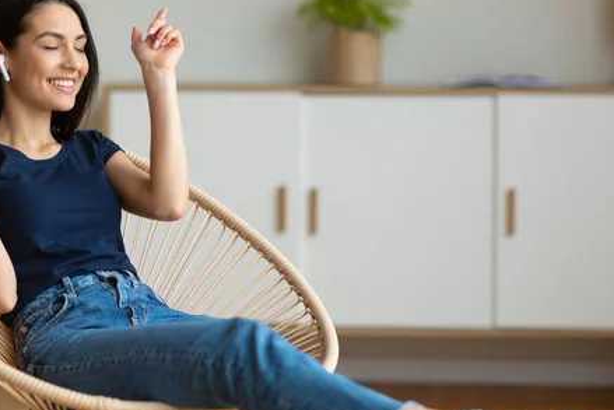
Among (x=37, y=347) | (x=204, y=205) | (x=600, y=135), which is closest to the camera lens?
(x=37, y=347)

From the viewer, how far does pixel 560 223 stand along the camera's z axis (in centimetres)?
364

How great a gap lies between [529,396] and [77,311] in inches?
85.1

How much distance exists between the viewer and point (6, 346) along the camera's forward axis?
7.09 ft

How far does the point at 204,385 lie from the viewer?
1.79 meters

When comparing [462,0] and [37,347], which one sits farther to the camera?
[462,0]

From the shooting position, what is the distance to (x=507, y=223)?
12.0ft

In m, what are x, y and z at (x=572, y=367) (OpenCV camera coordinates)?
(0.83, 0.50, 4.05)

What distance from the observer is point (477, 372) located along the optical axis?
13.3ft

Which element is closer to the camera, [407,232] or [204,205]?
[204,205]

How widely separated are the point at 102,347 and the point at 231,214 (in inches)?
23.6

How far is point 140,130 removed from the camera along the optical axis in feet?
12.0

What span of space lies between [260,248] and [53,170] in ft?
1.36

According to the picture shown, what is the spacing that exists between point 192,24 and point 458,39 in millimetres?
826

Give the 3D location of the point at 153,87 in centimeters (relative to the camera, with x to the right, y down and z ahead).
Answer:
(-26, -20, 222)

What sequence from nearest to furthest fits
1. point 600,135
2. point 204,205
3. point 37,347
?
point 37,347 < point 204,205 < point 600,135

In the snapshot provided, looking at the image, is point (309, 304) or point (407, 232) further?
point (407, 232)

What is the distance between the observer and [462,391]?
3.96 m

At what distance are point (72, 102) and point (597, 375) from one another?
93.0 inches

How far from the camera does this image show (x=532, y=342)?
406 centimetres

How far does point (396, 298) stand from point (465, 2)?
3.18 feet

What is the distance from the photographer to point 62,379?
1927mm

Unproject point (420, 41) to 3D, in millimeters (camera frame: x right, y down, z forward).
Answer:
(352, -508, 4015)
